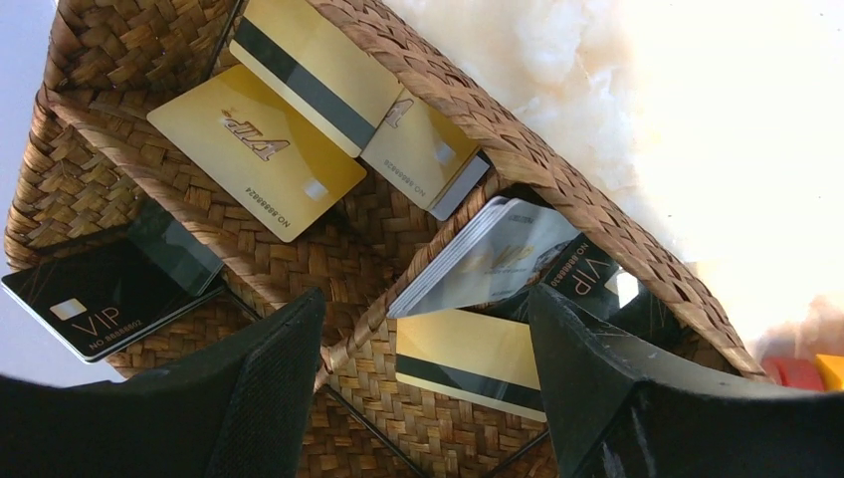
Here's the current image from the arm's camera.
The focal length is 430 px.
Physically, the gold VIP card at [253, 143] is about 8.1 centimetres in length.
